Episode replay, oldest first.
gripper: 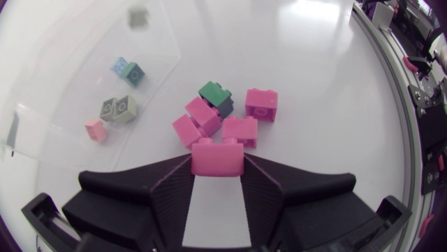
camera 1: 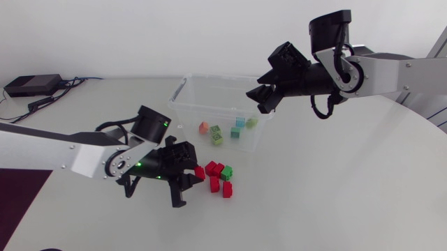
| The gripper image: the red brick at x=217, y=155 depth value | 0.090 meters |
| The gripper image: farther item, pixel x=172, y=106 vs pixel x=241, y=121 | pixel x=172, y=106 |
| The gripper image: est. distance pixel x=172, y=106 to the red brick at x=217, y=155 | 0.138 meters |
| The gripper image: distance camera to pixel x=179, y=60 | 0.254 meters |
